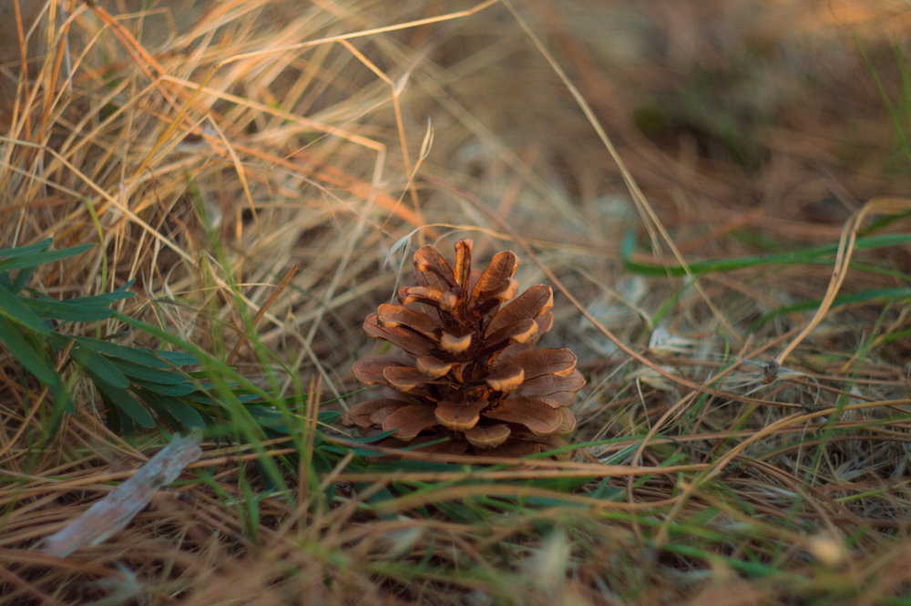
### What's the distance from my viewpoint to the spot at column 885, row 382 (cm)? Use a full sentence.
The estimated depth of the spot at column 885, row 382 from the camera is 25 cm.

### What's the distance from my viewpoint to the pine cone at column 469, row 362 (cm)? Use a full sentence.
The estimated depth of the pine cone at column 469, row 362 from the camera is 22 cm.

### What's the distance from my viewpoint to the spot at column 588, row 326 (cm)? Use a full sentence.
The estimated depth of the spot at column 588, row 326 from the camera is 30 cm.

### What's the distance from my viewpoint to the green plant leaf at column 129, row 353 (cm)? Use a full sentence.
The estimated depth of the green plant leaf at column 129, row 353 from the camera is 22 cm.

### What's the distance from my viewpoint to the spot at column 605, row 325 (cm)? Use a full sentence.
The estimated depth of the spot at column 605, row 325 from the camera is 29 cm.

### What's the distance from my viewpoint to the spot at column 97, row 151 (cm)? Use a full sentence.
The estimated depth of the spot at column 97, row 151 from the camera is 29 cm.

